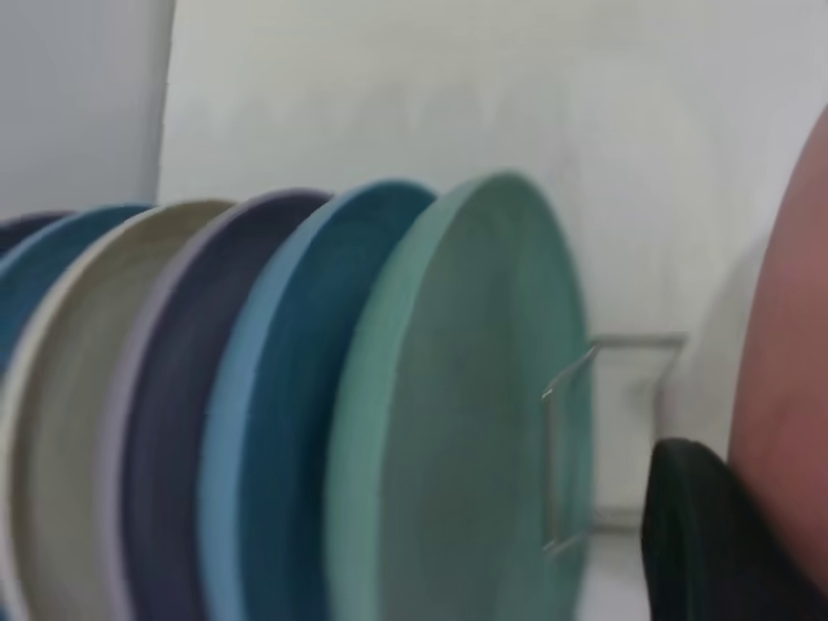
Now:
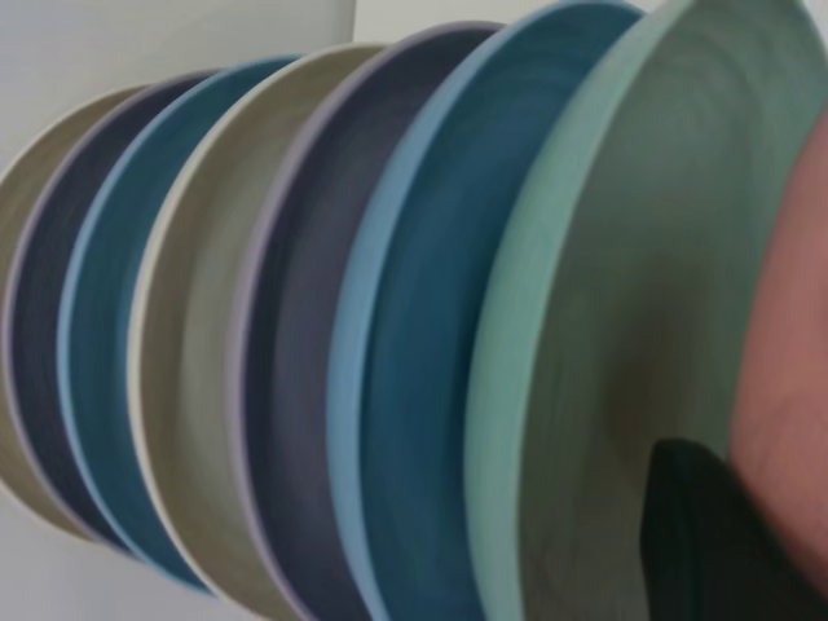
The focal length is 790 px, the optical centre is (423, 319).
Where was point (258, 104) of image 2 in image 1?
[108, 251]
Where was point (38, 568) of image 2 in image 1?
out of view
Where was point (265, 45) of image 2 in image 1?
[76, 187]
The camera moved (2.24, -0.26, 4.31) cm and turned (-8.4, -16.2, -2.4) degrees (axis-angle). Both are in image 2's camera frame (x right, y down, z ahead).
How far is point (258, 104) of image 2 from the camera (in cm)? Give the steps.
In image 1: (108, 251)
Lens distortion: small
Without the rotation = (108, 251) rotated by (8.4, 16.2, 2.4) degrees = (348, 132)
Shift in x = 348 - 258 = 90 px
Pixels from centre = 348 - 423 = -75 px
Depth = (focal length * move right - pixels from centre * move ahead) / shift = (790 * 2.24 - (-75) * 4.31) / 90 = (1769.6 - (-323.25)) / 90 = 2092.85 / 90 = 23.3 cm
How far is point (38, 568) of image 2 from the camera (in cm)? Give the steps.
In image 1: out of view, so can't triangulate
Depth by eye ~ 35.8 cm
